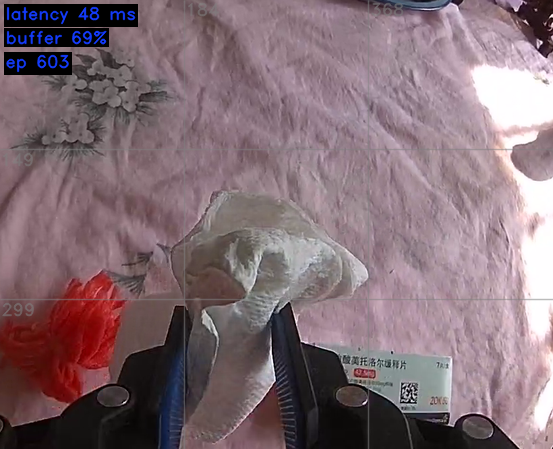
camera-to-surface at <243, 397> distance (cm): 13
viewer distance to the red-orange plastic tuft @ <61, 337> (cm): 16
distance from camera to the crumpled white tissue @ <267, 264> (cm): 11
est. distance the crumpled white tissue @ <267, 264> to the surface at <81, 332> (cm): 11
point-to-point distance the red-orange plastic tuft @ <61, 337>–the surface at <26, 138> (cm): 14
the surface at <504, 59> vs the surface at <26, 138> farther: surface at <504, 59>
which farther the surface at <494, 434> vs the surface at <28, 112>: surface at <28, 112>
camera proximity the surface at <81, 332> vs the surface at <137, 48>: surface at <81, 332>
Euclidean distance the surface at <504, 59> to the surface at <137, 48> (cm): 47
